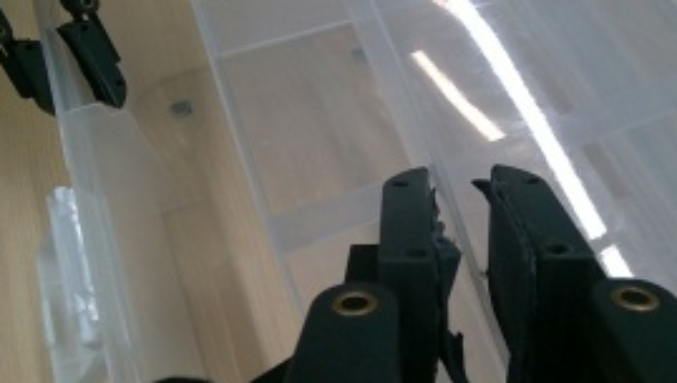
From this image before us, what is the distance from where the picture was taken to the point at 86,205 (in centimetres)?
22.0

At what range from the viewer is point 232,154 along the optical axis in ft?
1.106

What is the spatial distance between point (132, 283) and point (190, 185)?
0.111m

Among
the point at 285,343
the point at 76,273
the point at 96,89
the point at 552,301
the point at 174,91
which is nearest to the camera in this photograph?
the point at 552,301

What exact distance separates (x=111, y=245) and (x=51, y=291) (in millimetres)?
46

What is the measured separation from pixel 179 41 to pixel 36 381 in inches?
8.42

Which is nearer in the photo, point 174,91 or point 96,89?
point 96,89

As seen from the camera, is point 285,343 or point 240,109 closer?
point 285,343

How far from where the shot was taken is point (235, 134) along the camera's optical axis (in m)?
0.337

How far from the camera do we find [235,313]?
0.967 ft

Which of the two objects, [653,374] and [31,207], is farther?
[31,207]

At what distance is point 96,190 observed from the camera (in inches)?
9.11

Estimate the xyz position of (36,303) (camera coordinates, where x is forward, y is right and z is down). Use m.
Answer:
(0.303, -0.152, 0.057)

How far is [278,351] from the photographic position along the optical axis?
0.934 ft

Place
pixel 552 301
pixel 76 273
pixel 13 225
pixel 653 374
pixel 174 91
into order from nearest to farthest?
pixel 653 374 < pixel 552 301 < pixel 76 273 < pixel 13 225 < pixel 174 91

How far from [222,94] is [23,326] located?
0.162 metres

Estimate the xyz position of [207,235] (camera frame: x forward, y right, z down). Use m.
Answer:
(0.315, -0.070, 0.024)

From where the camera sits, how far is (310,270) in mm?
302

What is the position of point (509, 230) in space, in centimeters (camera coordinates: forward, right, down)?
(8.5, 2.7, 0.6)

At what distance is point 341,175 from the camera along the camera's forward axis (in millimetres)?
326

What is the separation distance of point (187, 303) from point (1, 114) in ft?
0.569

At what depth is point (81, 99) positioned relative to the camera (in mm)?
254

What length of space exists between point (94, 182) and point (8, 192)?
135 millimetres
